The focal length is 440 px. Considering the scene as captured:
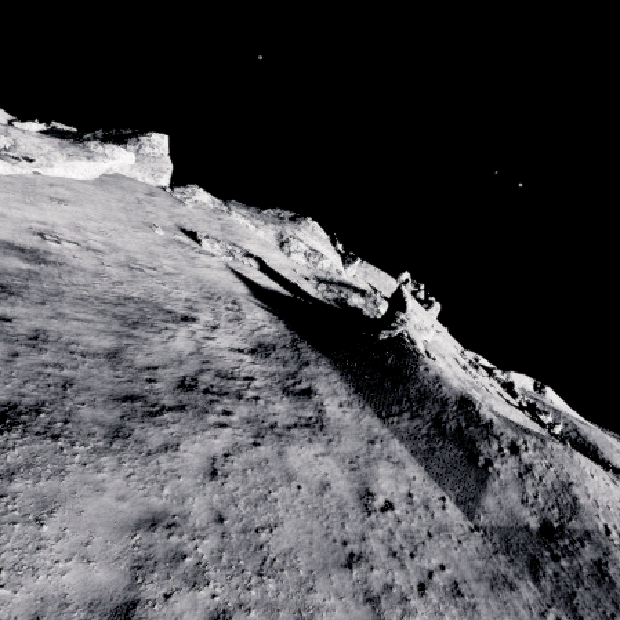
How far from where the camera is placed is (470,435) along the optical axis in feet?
61.8

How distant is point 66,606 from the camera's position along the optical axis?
506cm

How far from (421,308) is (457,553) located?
214ft

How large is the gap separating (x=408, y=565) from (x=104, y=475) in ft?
21.1

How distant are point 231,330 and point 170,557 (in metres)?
14.2

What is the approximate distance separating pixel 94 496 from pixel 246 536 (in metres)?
2.65

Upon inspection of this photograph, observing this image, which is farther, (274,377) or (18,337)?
(274,377)

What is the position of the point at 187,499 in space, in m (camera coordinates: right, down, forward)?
(-2.20, 3.29, 8.08)

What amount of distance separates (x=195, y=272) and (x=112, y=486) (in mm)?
19143

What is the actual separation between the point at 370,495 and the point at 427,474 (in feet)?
13.1

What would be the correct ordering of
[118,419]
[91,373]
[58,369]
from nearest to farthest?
[118,419]
[58,369]
[91,373]

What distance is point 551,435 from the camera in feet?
118

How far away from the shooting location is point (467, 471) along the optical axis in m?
16.3

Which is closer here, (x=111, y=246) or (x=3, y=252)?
(x=3, y=252)

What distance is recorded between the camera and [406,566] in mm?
9870

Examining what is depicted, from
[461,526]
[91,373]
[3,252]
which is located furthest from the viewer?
[3,252]

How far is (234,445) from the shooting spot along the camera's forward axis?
1092cm

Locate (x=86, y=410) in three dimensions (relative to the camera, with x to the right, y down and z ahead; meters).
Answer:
(-4.61, 2.04, 9.00)

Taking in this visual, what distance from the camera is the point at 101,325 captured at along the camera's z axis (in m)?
13.7

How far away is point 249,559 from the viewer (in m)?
7.47

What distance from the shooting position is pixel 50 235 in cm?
1836

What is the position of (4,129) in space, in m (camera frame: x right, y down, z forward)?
(-21.33, -12.59, 27.87)

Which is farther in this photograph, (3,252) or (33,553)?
(3,252)
